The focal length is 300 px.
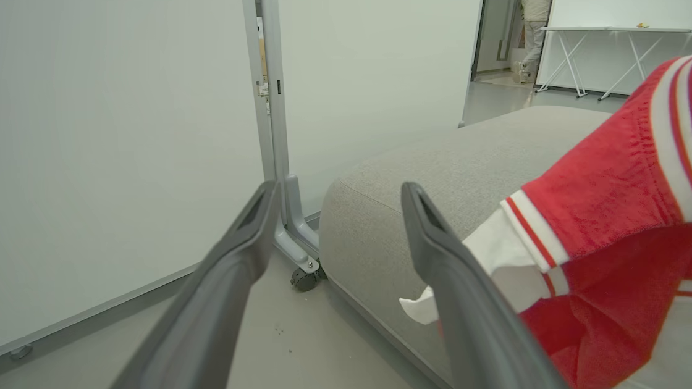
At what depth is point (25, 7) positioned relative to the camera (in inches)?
15.41

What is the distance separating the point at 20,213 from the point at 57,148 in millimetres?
132

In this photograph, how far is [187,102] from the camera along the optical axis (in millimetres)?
605

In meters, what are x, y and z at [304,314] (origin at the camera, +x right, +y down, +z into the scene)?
(-0.096, 0.277, 0.713)

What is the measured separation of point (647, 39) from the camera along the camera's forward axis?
9.160 ft

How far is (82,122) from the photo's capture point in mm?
496

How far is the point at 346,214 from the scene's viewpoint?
1.883 ft

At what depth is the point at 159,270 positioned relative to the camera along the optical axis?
68.9cm

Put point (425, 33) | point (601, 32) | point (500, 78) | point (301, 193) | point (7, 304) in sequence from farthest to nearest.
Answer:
point (500, 78), point (601, 32), point (425, 33), point (301, 193), point (7, 304)

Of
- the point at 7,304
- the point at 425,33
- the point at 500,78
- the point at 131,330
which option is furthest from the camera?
the point at 500,78

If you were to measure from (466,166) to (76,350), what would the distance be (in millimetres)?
887

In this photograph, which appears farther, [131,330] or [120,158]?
[131,330]

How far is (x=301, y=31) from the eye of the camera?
28.31 inches

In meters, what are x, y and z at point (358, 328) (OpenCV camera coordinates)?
(0.028, 0.295, 0.685)

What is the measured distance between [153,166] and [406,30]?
33.49 inches

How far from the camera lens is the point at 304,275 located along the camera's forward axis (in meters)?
0.76

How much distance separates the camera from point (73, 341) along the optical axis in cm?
62.3

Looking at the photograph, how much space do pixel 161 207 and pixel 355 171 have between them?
1.418 feet

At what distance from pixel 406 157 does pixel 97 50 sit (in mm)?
604

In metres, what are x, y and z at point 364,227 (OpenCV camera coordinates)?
(0.033, 0.057, 0.537)

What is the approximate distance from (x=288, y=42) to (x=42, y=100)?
49.6 centimetres

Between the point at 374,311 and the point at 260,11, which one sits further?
the point at 260,11

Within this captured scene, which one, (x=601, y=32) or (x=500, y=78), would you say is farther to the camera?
(x=500, y=78)
